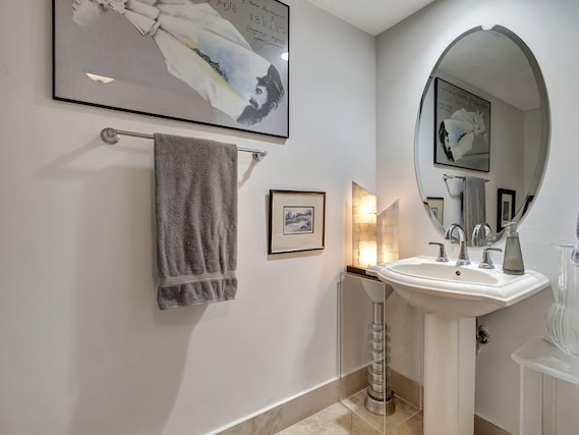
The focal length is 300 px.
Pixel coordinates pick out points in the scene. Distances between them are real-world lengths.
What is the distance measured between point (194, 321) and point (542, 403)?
150 centimetres

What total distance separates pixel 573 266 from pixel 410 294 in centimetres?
57

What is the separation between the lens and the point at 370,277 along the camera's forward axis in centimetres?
164

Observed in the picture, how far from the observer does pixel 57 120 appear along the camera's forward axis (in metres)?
1.06

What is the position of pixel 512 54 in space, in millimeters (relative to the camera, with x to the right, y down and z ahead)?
(1004, -732, 1296)

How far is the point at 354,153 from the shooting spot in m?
1.82

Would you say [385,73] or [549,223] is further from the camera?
[385,73]

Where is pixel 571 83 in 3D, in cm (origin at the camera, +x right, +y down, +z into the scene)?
(110, -52, 112)

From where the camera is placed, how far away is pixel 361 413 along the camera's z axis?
1656mm

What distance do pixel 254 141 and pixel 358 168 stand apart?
2.37 ft

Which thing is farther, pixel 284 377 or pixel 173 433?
pixel 284 377

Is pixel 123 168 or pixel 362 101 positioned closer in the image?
pixel 123 168

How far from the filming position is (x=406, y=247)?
174 centimetres

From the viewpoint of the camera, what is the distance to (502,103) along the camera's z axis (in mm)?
1356

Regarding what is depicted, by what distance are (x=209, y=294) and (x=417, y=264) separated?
38.9 inches

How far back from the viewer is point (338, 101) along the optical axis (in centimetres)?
174

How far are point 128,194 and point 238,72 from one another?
2.38 feet

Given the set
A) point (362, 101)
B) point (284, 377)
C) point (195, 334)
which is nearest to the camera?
point (195, 334)

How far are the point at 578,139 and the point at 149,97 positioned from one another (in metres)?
1.68

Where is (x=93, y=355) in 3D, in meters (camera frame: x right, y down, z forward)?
(-0.72, 0.51, 1.12)

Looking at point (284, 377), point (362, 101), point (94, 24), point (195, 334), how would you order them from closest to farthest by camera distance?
point (94, 24) < point (195, 334) < point (284, 377) < point (362, 101)

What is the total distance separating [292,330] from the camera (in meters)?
1.59

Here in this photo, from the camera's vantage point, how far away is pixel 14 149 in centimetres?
100
